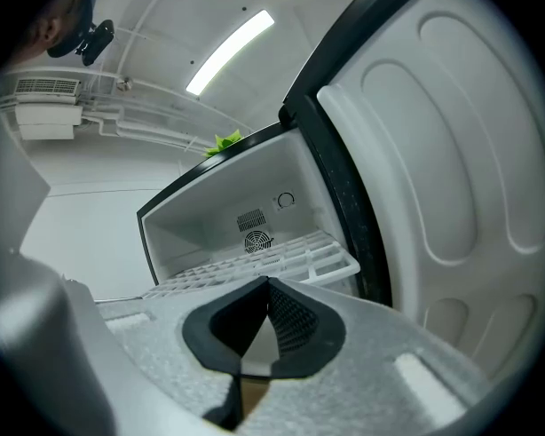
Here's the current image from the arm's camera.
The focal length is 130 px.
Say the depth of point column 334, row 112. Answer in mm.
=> 88 mm
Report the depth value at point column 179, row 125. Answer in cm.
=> 195.7 cm
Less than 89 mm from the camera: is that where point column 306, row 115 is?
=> no
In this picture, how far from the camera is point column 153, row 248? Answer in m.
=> 0.249 m
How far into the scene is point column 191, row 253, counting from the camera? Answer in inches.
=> 14.1 in
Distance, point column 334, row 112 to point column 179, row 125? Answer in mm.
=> 3139 mm
